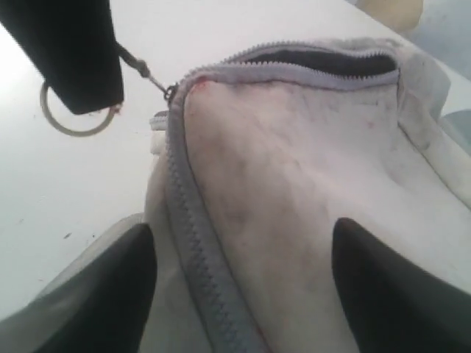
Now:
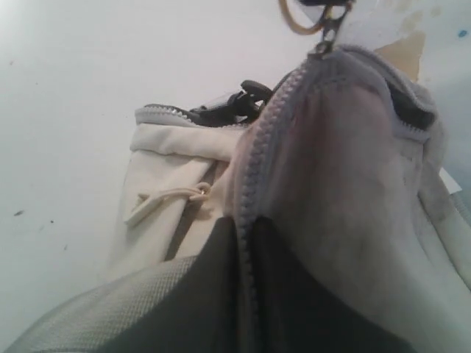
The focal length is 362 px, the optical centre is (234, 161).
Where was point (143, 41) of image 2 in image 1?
[137, 76]
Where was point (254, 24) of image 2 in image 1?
[237, 21]
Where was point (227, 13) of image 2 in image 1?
[209, 20]
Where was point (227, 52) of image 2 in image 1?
[214, 58]
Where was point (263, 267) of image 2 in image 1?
on the gripper
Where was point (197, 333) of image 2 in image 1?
on the gripper
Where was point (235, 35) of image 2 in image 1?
[219, 39]
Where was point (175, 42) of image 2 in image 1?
[165, 67]
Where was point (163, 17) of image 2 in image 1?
[150, 47]
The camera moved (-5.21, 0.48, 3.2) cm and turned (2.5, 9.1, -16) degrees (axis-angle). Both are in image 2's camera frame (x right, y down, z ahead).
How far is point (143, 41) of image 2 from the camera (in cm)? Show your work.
In image 1: (137, 76)
Lens distortion: small
Corrected for the turn = (137, 76) rotated by (-2.5, -9.1, 16) degrees = (101, 56)
Shift in x = 101 − 143 = -42 px
Pixels from centre = 101 − 234 = -133 px
Depth = (focal length × move right − pixels from centre × move ahead) ÷ shift = (362 × (-5.21) − (-133) × 3.2) ÷ (-42) = (-1886.02 − (-425.6)) ÷ (-42) = -1460.42 ÷ (-42) = 34.8 cm
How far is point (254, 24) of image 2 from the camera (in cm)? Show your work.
In image 1: (237, 21)
Lens distortion: small
Corrected for the turn = (237, 21) rotated by (-2.5, -9.1, 16) degrees = (216, 37)
Shift in x = 216 − 254 = -38 px
Pixels from centre = 216 − 234 = -18 px
Depth = (focal length × move right − pixels from centre × move ahead) ÷ shift = (362 × (-5.21) − (-18) × 3.2) ÷ (-38) = (-1886.02 − (-57.6)) ÷ (-38) = -1828.42 ÷ (-38) = 48.1 cm
